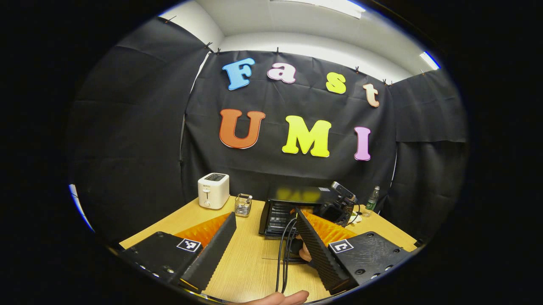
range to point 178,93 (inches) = 24.9
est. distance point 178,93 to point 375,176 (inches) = 60.9
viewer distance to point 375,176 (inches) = 31.7
